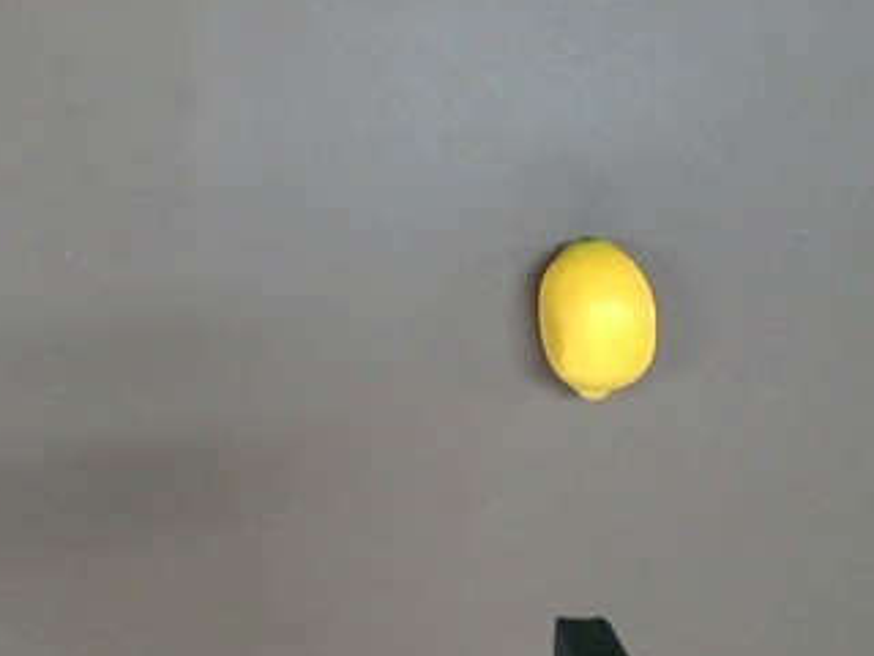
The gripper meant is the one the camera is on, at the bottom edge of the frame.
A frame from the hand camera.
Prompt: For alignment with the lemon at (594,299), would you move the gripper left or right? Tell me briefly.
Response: Confirmed: right.

